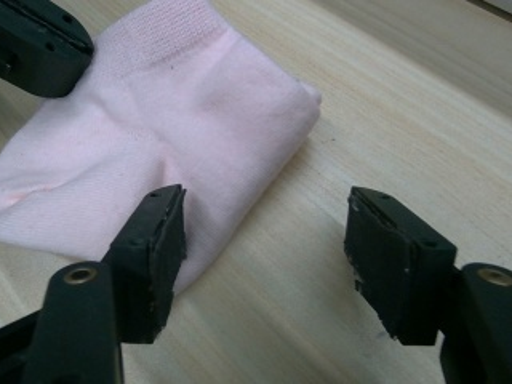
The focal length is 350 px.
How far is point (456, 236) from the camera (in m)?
0.109
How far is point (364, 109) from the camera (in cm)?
13.0
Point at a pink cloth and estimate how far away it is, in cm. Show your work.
Pixel: (183, 112)
Edges: (68, 253), (244, 40)
Size in pixels = sqrt((244 - 68)^2 + (253 - 40)^2) = 276 px
True size ≈ 7.3 cm
Distance from the camera = focal length * true size / size in pixels = 350 * 7.3 / 276 = 9.3 cm
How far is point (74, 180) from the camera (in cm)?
9.2
